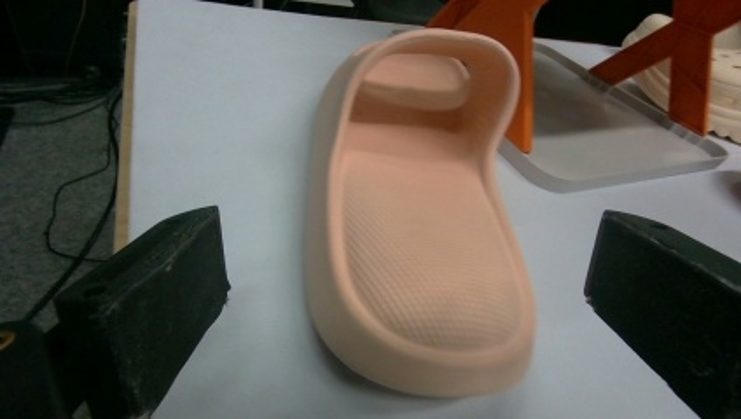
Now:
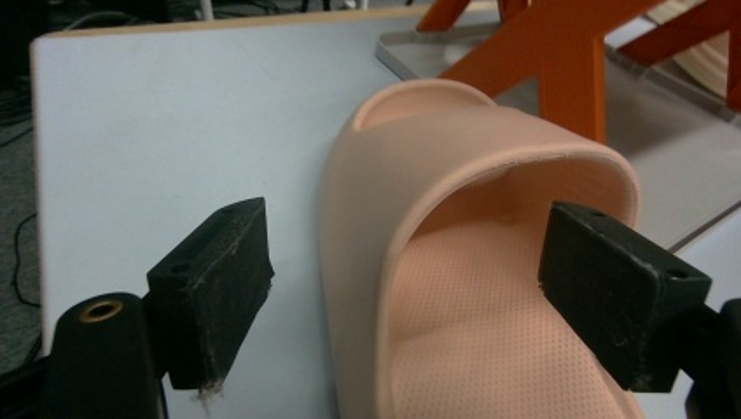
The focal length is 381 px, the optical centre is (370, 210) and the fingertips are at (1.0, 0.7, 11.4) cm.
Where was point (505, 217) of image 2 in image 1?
[452, 129]
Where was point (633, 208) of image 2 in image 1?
[510, 97]
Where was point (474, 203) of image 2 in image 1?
[429, 117]
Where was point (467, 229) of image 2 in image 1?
[419, 130]
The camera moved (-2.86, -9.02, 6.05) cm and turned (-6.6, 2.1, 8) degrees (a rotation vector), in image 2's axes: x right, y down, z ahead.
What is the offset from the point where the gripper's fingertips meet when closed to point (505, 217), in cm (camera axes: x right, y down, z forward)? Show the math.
In image 1: (452, 129)
Lens distortion: small
Corrected for the turn = (452, 129) rotated by (6.6, -2.1, -8) degrees = (425, 73)
Parallax in y = 73 - 217 = -144 px
Pixels from centre = 73 - 210 = -137 px
Depth = (focal length × move down - pixels from centre × move ahead) / parallax = (381 × (-9.02) - (-137) × 6.05) / (-144) = (-3436.62 - (-828.85)) / (-144) = -2607.77 / (-144) = 18.1 cm
Right of the camera = (x - centre x) × depth / focal length = (505 - 370) × 18.1 / 381 = 6.4 cm
Down from the camera = (y - centre y) × depth / focal length = (217 - 210) × 18.1 / 381 = 0.3 cm
From the fingertips = (right, down, depth) - fingertips = (6.4, 0.3, 18.1) - (1.0, 0.7, 11.4) = (5.4, -0.4, 6.7) cm
Between the fingers? no
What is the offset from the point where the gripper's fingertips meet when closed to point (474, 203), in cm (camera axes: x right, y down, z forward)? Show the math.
In image 1: (429, 117)
Lens distortion: small
Corrected for the turn = (429, 117) rotated by (6.6, -2.1, -8) degrees = (400, 63)
Parallax in y = 63 - 203 = -140 px
Pixels from centre = 63 - 210 = -147 px
Depth = (focal length × move down - pixels from centre × move ahead) / parallax = (381 × (-9.02) - (-147) × 6.05) / (-140) = (-3436.62 - (-889.35)) / (-140) = -2547.27 / (-140) = 18.2 cm
Right of the camera = (x - centre x) × depth / focal length = (474 - 370) × 18.2 / 381 = 5.0 cm
Down from the camera = (y - centre y) × depth / focal length = (203 - 210) × 18.2 / 381 = -0.3 cm
From the fingertips = (right, down, depth) - fingertips = (5.0, -0.3, 18.2) - (1.0, 0.7, 11.4) = (4.0, -1.0, 6.8) cm
Between the fingers? no
